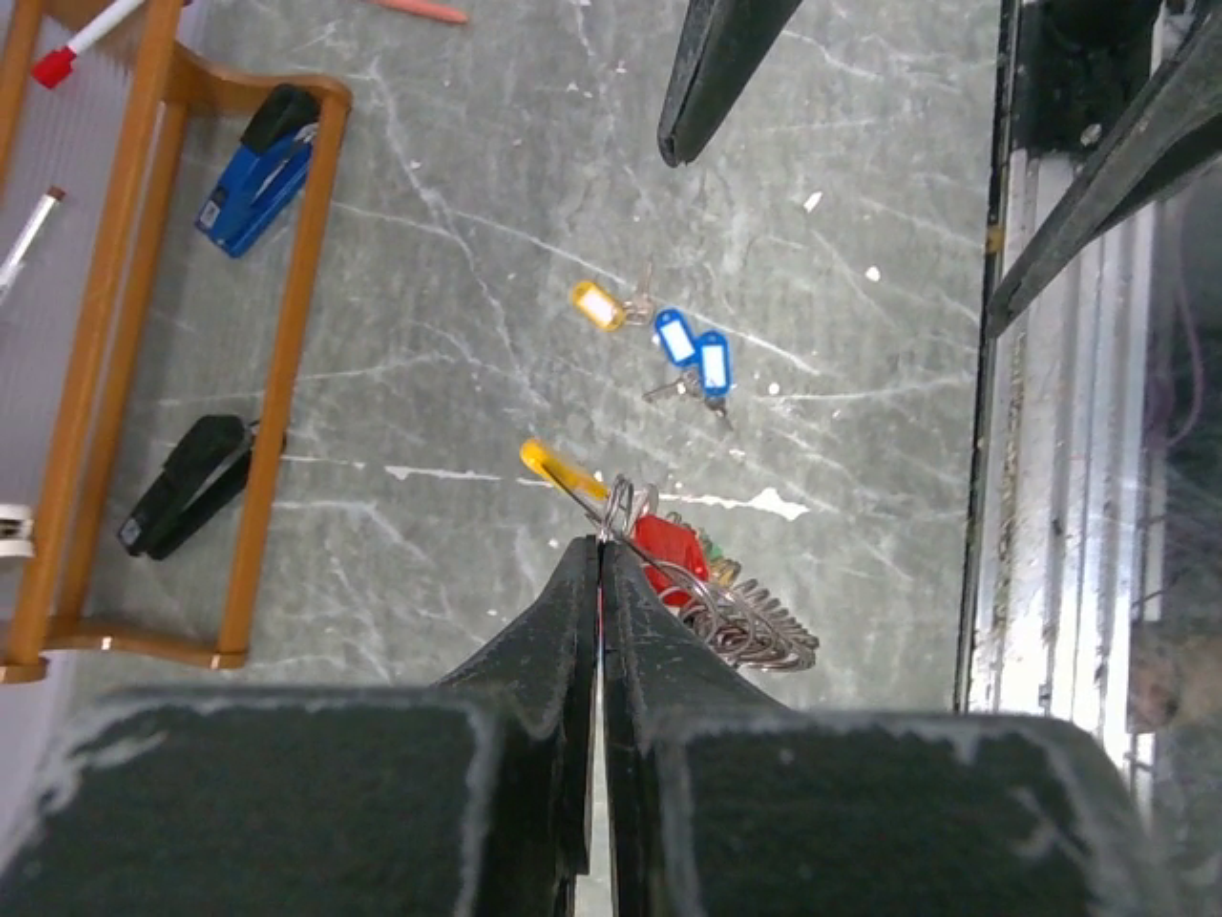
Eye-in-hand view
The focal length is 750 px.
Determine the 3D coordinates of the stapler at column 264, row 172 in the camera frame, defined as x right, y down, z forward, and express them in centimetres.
(-29.0, -24.4, 62.3)

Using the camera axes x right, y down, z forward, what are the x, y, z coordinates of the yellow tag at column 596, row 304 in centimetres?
(-1.0, -12.1, 57.2)

